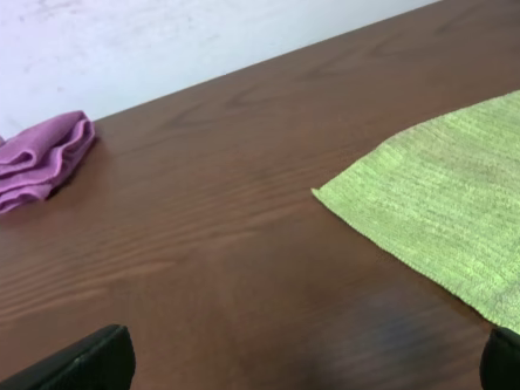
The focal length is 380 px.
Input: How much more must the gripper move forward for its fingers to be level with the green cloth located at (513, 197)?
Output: 19.4 centimetres.
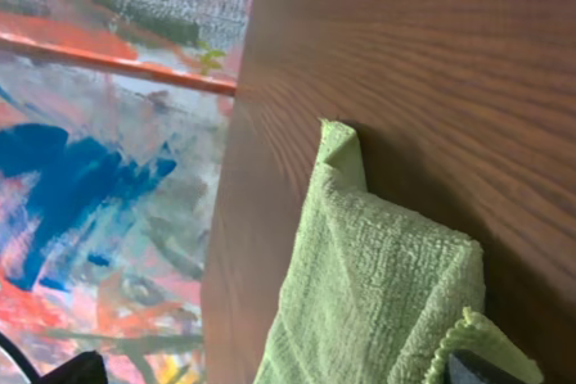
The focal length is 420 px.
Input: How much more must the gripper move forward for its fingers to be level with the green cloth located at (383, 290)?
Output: 7.0 centimetres.
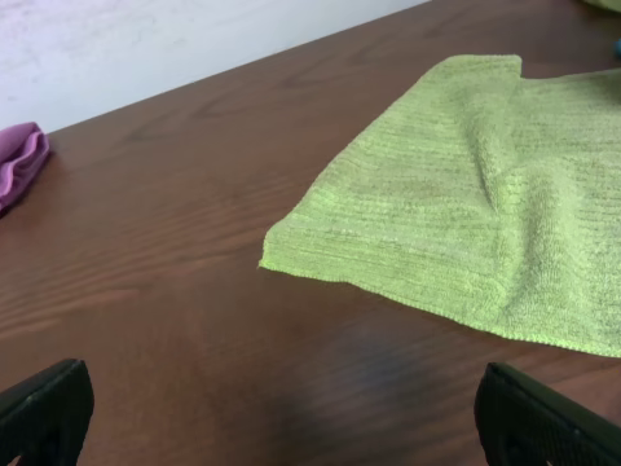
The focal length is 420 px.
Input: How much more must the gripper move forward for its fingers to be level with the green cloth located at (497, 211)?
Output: 20.4 centimetres.
